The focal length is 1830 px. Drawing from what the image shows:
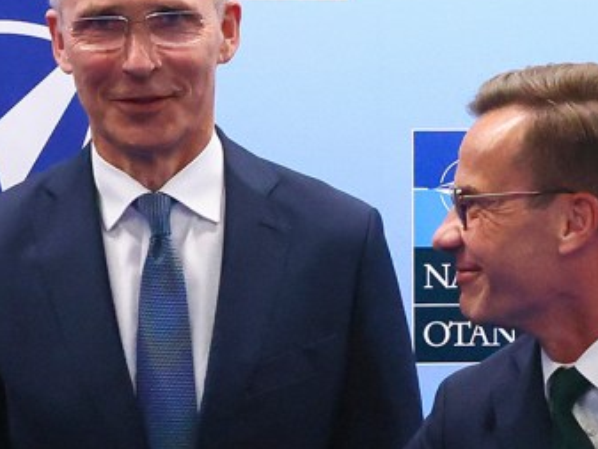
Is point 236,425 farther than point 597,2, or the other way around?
point 597,2

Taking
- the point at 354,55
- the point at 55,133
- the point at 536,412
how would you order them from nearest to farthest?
1. the point at 536,412
2. the point at 55,133
3. the point at 354,55

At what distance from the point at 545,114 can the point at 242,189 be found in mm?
447

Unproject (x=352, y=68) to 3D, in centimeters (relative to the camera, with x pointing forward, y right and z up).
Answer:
(418, 12, 35)

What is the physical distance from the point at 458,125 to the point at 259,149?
46cm

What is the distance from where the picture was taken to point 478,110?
2.42 meters

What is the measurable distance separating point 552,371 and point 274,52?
6.45ft

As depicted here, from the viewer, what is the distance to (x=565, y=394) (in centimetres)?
225

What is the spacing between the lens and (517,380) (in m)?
2.36

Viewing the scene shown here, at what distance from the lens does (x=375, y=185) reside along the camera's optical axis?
4.17m

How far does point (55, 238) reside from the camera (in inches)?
97.8

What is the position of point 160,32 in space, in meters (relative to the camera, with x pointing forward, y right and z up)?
(2.51, -0.19, 0.26)

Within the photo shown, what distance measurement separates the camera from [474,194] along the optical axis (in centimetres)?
235

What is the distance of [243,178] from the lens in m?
2.53

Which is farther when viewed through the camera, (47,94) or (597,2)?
(597,2)

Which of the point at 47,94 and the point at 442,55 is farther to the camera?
the point at 442,55

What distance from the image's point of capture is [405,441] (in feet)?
8.18

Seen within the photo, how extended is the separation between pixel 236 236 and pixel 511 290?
0.38 meters

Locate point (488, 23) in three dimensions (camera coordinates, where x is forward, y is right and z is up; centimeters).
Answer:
(424, 43, 46)

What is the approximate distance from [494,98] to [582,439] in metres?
0.45

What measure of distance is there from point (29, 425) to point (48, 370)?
0.08 meters

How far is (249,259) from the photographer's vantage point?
8.05 feet

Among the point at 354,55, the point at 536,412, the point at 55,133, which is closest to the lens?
the point at 536,412
